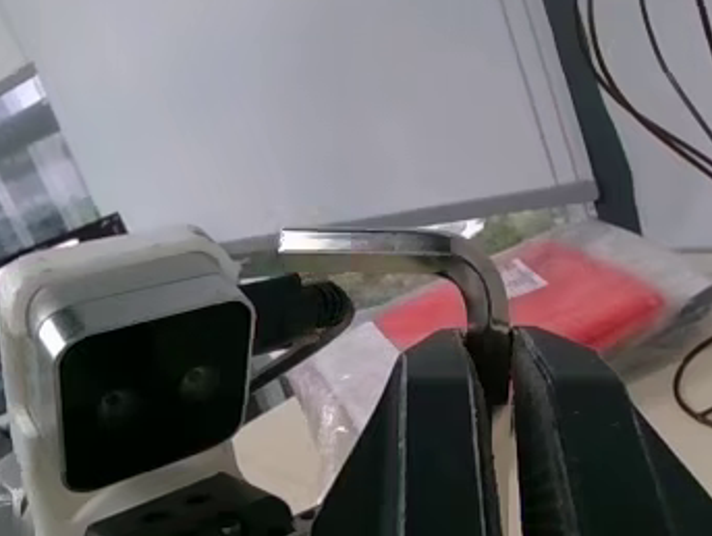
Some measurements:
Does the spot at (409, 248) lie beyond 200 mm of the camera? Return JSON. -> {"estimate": false}
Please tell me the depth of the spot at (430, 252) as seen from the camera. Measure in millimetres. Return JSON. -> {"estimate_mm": 120}
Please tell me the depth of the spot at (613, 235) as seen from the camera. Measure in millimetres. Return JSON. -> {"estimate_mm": 615}
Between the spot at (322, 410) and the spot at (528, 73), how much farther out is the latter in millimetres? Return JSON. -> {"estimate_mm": 474}
